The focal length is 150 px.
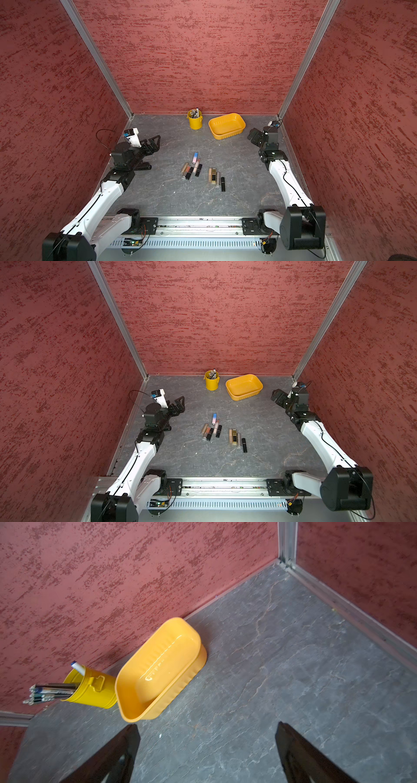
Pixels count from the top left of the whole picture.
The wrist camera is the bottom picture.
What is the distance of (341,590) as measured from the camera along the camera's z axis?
0.340m

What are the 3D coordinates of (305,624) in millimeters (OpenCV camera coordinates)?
(214, -50, 312)

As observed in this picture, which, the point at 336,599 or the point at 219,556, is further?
the point at 219,556

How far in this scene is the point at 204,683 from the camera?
0.353m

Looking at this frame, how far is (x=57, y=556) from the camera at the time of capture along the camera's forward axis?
0.308 metres

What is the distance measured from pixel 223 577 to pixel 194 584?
95 mm

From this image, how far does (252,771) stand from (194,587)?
43.9cm

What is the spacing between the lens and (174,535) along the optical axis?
0.344 m

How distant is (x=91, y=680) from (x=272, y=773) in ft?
1.474

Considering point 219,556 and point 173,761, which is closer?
point 173,761

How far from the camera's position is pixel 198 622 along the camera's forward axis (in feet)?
1.489

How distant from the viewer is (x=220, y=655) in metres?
0.370

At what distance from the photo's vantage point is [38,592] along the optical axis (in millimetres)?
344

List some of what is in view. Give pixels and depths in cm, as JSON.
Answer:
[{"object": "storage box", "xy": [189, 676], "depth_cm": 34.4}]

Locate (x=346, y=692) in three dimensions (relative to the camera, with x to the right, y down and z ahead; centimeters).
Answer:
(23.0, 6.5, 23.7)

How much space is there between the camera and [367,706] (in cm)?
22.1

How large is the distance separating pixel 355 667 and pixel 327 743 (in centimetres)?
12.8

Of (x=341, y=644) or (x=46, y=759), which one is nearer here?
(x=341, y=644)
